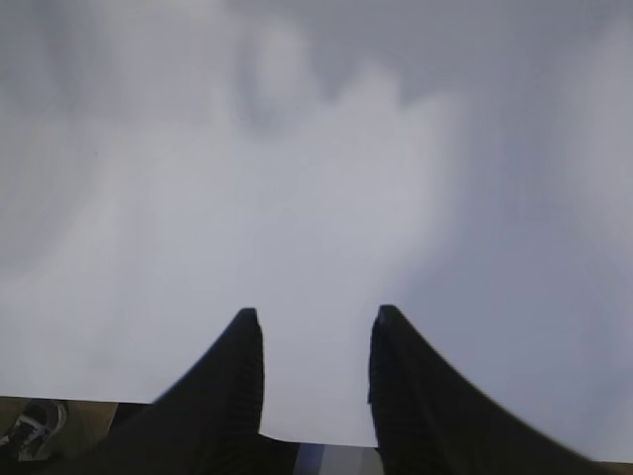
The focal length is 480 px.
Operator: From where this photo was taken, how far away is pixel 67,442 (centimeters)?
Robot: approx. 93.6 cm
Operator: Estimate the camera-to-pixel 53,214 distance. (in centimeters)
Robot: approx. 27.8 cm
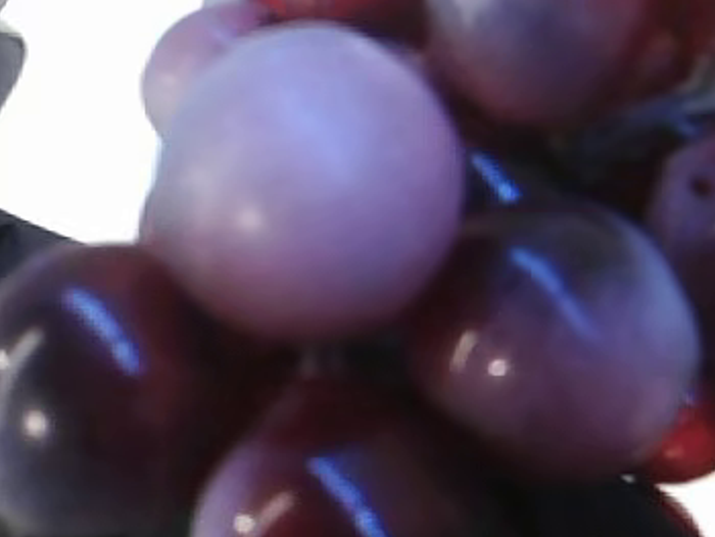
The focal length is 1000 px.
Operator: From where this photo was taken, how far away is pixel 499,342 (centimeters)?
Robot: approx. 8.2 cm
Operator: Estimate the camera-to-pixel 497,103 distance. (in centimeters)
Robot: approx. 9.4 cm
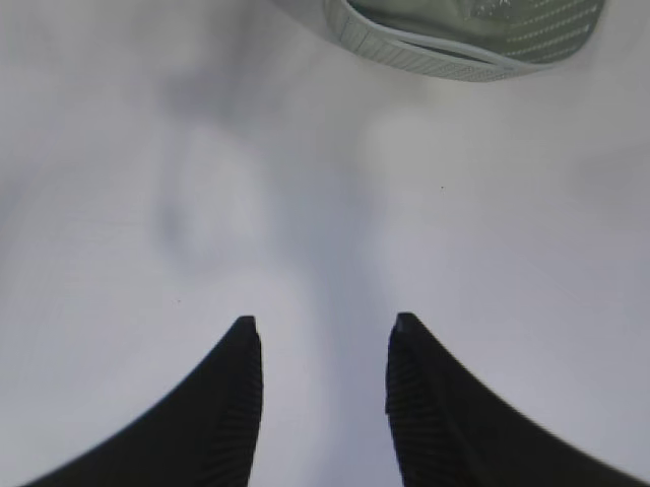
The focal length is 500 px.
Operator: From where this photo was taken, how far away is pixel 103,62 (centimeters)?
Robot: approx. 31.7 cm
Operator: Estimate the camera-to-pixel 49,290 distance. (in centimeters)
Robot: approx. 31.9 cm
